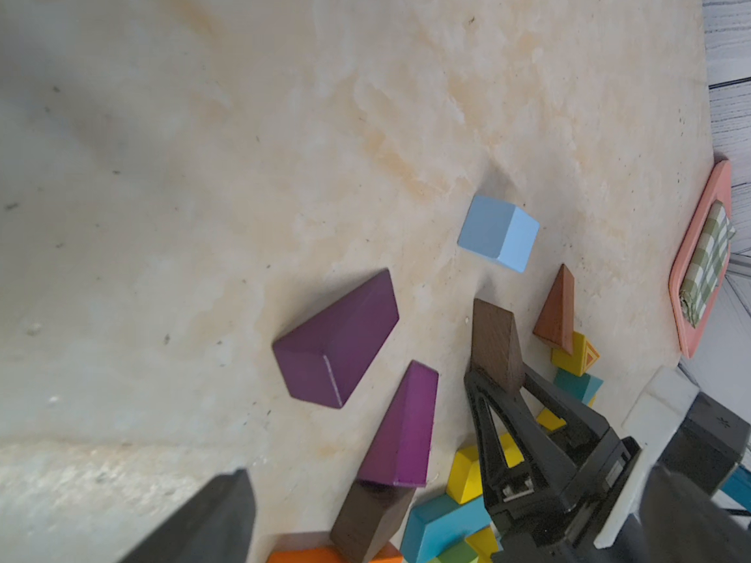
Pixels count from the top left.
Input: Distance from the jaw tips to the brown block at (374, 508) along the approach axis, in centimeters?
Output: Roughly 7.8 cm.
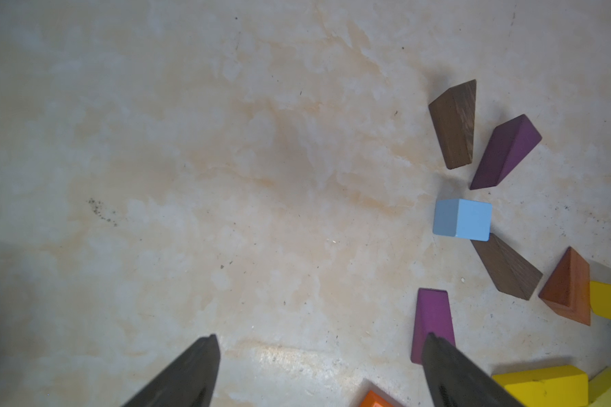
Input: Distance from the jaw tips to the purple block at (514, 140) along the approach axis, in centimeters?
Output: Roughly 13.4 cm.
